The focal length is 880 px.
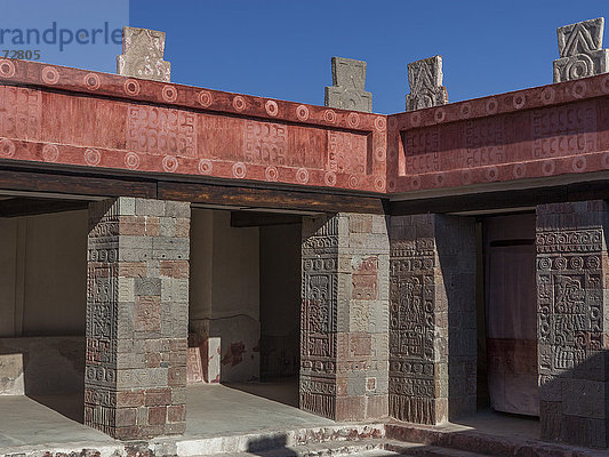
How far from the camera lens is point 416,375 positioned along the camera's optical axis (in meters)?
7.94

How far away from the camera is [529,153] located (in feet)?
23.7

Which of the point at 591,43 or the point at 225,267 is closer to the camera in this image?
the point at 591,43

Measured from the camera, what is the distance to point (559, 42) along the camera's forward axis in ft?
23.0

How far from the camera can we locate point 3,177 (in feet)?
20.7

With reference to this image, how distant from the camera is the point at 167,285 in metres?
6.95

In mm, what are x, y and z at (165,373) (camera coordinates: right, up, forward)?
(-1088, -1128, 6900)

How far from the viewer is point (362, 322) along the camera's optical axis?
7.98 meters

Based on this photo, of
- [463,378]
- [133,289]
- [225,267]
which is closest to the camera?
[133,289]

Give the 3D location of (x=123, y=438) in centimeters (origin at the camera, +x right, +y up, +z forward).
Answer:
(-136, -158, 664)

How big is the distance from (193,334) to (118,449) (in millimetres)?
3769

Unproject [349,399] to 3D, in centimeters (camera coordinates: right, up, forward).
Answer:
(40, -152, 788)

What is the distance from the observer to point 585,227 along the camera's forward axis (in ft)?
22.3

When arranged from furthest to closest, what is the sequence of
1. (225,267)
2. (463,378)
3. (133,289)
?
(225,267)
(463,378)
(133,289)

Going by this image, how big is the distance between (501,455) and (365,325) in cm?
168

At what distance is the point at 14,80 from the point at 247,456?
10.9ft

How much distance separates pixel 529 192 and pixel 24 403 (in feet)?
16.3

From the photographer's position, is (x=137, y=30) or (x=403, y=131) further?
(x=403, y=131)

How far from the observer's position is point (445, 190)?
25.7 ft

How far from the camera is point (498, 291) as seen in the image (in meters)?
8.21

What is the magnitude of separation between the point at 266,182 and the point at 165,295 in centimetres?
134

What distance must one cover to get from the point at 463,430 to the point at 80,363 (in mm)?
4147

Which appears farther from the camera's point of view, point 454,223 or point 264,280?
point 264,280
